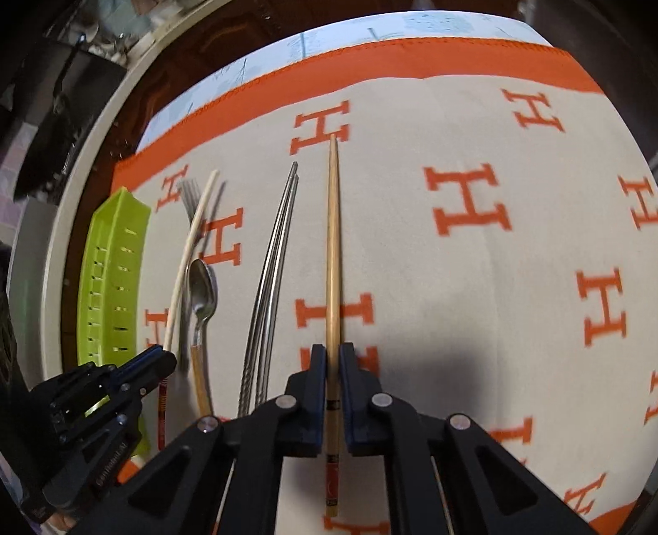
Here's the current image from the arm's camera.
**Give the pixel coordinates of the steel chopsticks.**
[272, 256]

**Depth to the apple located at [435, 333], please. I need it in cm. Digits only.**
apple not visible

